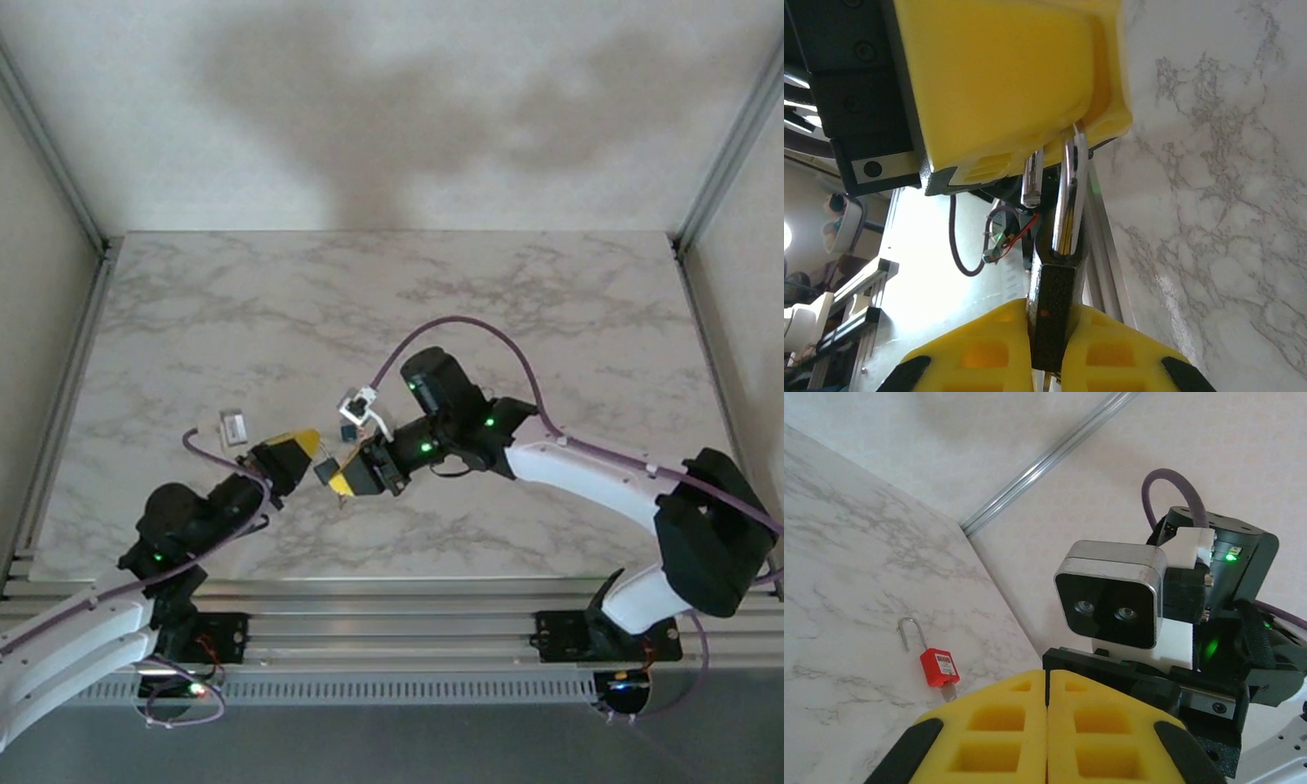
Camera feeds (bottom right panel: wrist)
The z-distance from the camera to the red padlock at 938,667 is 40 cm.
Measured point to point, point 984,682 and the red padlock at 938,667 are 12 cm apart.
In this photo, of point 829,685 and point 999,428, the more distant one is point 999,428.
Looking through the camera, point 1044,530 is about 89 cm away.
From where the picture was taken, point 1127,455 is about 84 cm away.
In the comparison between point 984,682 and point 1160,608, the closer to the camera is point 1160,608.
